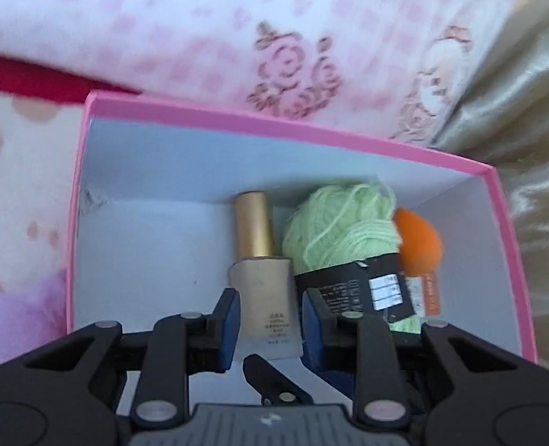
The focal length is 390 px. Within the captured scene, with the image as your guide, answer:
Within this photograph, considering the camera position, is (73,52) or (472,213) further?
(472,213)

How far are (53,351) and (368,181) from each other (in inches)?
8.80

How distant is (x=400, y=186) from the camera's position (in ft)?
0.914

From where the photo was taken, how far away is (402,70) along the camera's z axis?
30.2cm

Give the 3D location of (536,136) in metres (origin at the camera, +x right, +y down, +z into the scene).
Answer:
(0.407, -0.130, 0.494)

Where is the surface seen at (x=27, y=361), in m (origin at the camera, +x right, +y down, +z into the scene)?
(-0.054, 0.032, 0.070)

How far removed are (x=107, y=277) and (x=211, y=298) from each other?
6.8 cm

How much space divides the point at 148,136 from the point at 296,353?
0.492 ft

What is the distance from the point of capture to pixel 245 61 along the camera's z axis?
10.00 inches

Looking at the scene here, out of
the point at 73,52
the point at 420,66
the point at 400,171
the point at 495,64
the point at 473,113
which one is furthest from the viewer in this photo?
the point at 473,113

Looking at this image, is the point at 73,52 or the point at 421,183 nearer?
the point at 73,52

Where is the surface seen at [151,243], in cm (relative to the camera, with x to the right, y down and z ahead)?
(-7.8, 1.3, 23.9)

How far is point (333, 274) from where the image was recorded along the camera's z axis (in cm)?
22.4

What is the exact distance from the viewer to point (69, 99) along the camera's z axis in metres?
0.228

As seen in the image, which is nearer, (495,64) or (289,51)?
(289,51)

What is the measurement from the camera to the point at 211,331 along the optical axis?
0.104m

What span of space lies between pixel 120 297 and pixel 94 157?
0.087m

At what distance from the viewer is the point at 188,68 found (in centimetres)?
24.6

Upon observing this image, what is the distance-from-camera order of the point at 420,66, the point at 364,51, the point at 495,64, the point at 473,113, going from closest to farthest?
the point at 364,51
the point at 420,66
the point at 495,64
the point at 473,113

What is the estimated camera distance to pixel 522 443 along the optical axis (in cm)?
4.7

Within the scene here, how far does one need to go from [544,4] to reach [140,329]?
632 millimetres

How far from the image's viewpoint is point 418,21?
0.917ft
